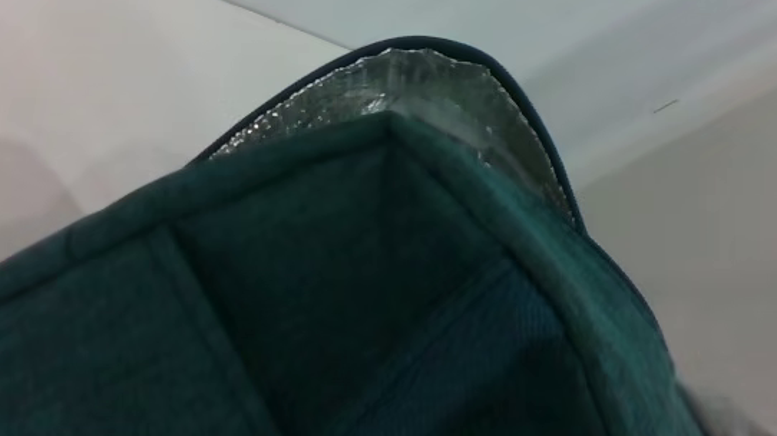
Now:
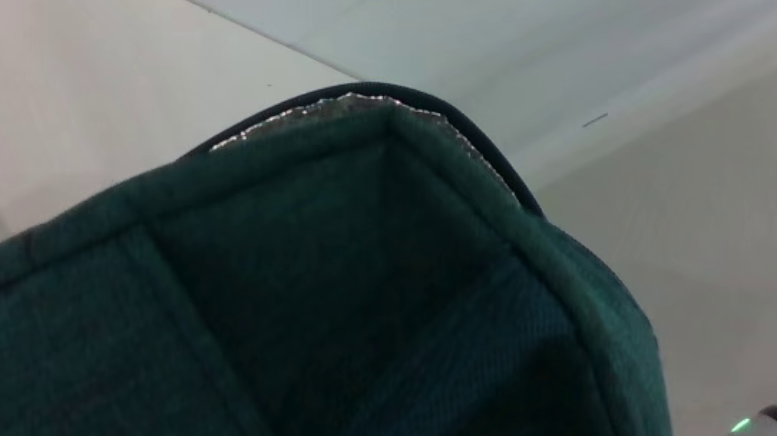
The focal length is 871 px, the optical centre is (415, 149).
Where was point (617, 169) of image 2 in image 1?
[688, 154]
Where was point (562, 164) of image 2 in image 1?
[631, 150]
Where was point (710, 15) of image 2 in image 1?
out of view
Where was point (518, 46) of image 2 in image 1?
[585, 38]
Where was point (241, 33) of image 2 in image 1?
[309, 40]
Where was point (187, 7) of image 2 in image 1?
[256, 18]
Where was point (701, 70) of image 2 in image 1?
out of view
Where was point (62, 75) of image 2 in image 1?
[140, 96]
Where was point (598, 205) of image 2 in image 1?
[669, 191]
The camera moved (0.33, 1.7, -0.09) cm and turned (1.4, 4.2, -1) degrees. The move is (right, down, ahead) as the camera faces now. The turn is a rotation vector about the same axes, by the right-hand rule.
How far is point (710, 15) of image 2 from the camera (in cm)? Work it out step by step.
Same point in image 1: out of view, so can't triangulate
Depth ~ 105.5 cm
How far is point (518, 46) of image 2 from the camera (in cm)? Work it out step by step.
Same point in image 1: (585, 38)
Lens distortion: small
Corrected for the turn = (585, 38) rotated by (-1.4, -4.2, 1) degrees = (521, 63)
Disparity in y = 63 - 46 = 17 px
Pixels from centre = 63 - 149 = -86 px
Depth = (focal length * move down - pixels from centre * move ahead) / disparity = (871 * 1.7 - (-86) * (-0.09)) / 17 = (1480.7 - 7.74) / 17 = 1472.96 / 17 = 86.6 cm
